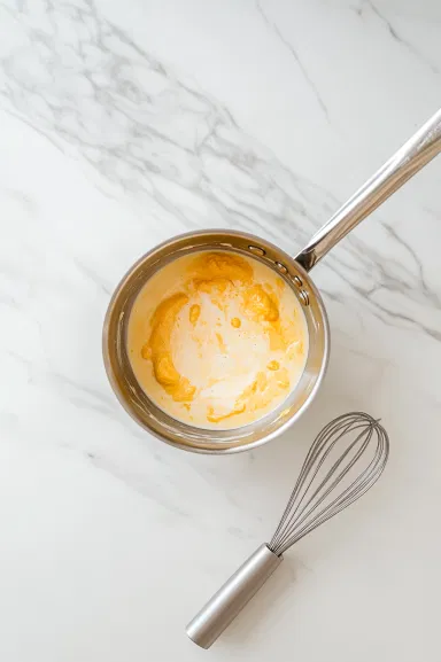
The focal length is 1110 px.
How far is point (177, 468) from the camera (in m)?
0.865
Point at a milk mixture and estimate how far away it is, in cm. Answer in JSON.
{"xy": [217, 339], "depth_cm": 85.0}
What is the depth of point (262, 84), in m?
0.861
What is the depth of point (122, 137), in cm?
86.1
